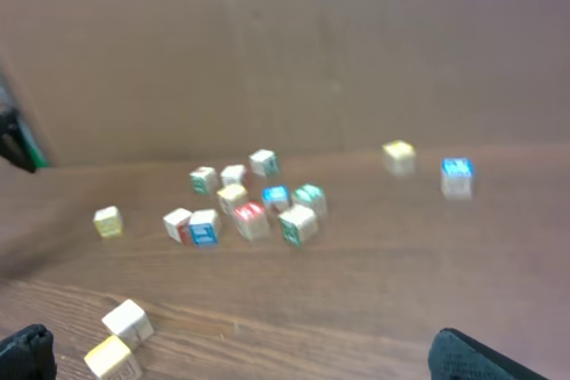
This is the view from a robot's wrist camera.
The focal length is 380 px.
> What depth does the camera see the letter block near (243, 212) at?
45.3cm
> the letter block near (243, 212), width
3.8cm
